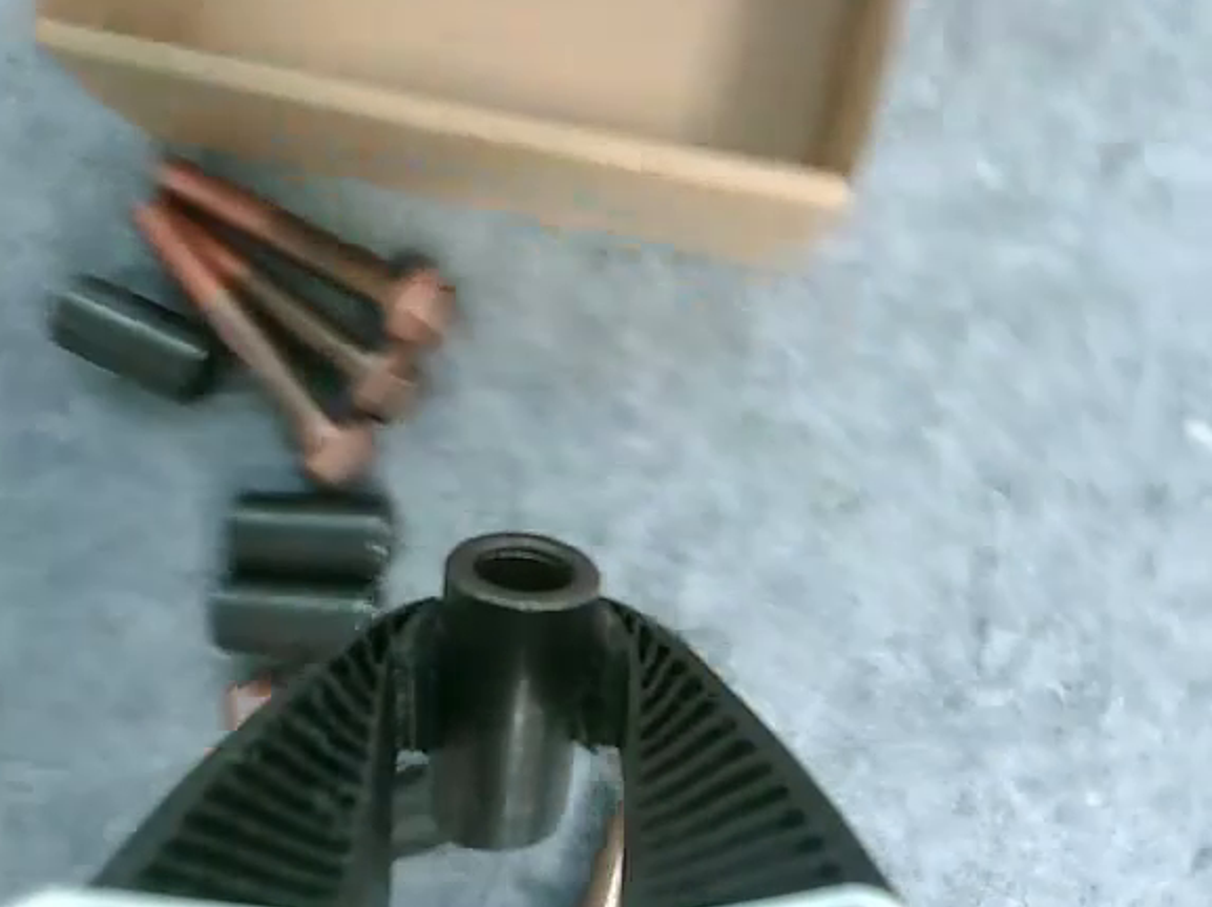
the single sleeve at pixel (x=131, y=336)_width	2 cm
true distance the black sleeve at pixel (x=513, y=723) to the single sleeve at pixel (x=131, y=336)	14 cm
